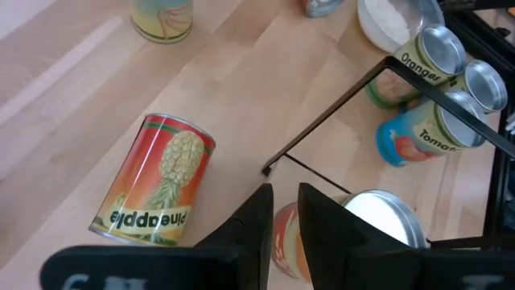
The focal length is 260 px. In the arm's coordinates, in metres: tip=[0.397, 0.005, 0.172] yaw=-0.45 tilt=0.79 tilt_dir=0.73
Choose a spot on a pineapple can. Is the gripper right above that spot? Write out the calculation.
Pineapple can: pixel (162, 17)
Going straight down, the gripper lands at: (208, 224)
Offset right in the picture ≈ -0.071 m
Offset up in the picture ≈ 0.197 m
Picture right, in the arm's axes = (cos(yaw), sin(yaw)) = (cos(-0.45), sin(-0.45)) = (0.900, -0.435)
Picture up, in the arm's axes = (-sin(yaw), cos(yaw)) = (0.435, 0.900)
Move = offset right × picture right + offset up × picture up = -0.071 × (0.900, -0.435) + 0.197 × (0.435, 0.900) = (0.022, 0.208) m
New position = tip + move = (0.397, 0.005) + (0.022, 0.208) = (0.419, 0.213) m
Distance to move = √(0.022² + 0.208²) = 0.209 m
Lined up (within 0.02 m)? 0.209 ≥ 0.02, so no
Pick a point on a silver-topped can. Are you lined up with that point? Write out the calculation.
Silver-topped can: pixel (479, 81)
Going straight down, the gripper lands at: (208, 224)
Offset right in the picture ≈ 0.293 m
Offset up in the picture ≈ 0.165 m
Picture right, in the arm's axes = (cos(yaw), sin(yaw)) = (cos(-0.45), sin(-0.45)) = (0.900, -0.435)
Picture up, in the arm's axes = (-sin(yaw), cos(yaw)) = (0.435, 0.900)
Move = offset right × picture right + offset up × picture up = 0.293 × (0.900, -0.435) + 0.165 × (0.435, 0.900) = (0.335, 0.021) m
New position = tip + move = (0.397, 0.005) + (0.335, 0.021) = (0.732, 0.026) m
Distance to move = √(0.335² + 0.021²) = 0.336 m
Lined up (within 0.02 m)? 0.336 ≥ 0.02, so no
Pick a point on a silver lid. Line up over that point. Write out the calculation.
Silver lid: pixel (444, 49)
Going straight down, the gripper lands at: (208, 224)
Offset right in the picture ≈ 0.240 m
Offset up in the picture ≈ 0.195 m
Picture right, in the arm's axes = (cos(yaw), sin(yaw)) = (cos(-0.45), sin(-0.45)) = (0.900, -0.435)
Picture up, in the arm's axes = (-sin(yaw), cos(yaw)) = (0.435, 0.900)
Move = offset right × picture right + offset up × picture up = 0.240 × (0.900, -0.435) + 0.195 × (0.435, 0.900) = (0.301, 0.071) m
New position = tip + move = (0.397, 0.005) + (0.301, 0.071) = (0.698, 0.076) m
Distance to move = √(0.301² + 0.071²) = 0.309 m
Lined up before the move (within 0.02 m)? 0.309 ≥ 0.02, so no
